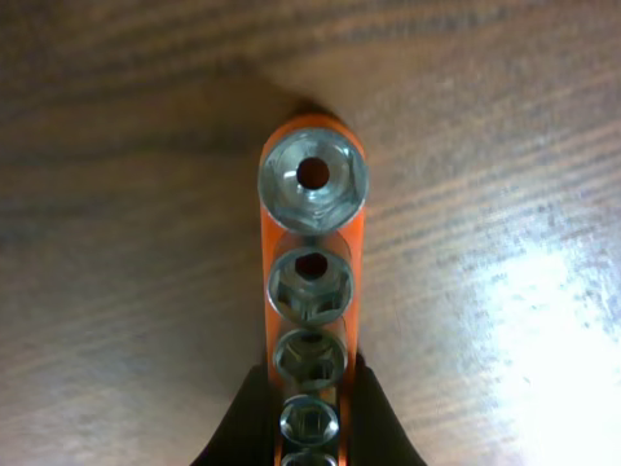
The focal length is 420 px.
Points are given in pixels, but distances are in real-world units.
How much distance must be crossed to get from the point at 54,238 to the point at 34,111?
26mm

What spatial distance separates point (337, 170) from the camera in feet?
0.212

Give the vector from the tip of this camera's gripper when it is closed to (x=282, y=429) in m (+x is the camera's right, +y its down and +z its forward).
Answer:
(-0.004, 0.001, -0.019)

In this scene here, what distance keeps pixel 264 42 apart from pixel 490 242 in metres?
0.059

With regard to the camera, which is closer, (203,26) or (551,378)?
(203,26)

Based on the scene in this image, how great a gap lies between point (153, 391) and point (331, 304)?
0.186ft

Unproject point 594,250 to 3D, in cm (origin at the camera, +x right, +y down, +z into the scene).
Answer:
(5.8, 0.4, 8.6)

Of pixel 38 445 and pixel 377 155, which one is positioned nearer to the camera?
pixel 377 155

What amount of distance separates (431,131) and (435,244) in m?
0.023

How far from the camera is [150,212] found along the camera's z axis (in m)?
0.086

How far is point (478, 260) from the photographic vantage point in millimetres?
87

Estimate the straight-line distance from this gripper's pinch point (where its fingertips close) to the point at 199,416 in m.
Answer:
0.029

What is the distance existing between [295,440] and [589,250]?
7.0 centimetres

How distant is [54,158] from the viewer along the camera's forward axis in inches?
3.25

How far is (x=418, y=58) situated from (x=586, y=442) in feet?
0.323

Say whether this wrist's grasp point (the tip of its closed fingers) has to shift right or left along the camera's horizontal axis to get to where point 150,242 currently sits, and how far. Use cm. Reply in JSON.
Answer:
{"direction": "left", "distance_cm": 3.3}

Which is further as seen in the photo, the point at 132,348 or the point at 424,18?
the point at 132,348

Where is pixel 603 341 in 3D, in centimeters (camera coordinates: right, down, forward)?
(6.5, 2.4, 9.3)

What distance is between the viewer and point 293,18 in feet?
0.241

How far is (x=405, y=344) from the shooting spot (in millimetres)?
94

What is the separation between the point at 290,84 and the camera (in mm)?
77

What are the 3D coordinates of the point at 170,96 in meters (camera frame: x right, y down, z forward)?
(-0.026, -0.026, 0.078)

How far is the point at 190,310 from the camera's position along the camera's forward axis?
93 millimetres

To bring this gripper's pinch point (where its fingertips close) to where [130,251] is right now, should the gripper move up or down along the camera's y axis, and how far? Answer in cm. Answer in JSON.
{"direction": "up", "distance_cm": 3.1}

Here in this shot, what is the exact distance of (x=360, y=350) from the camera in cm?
9.5
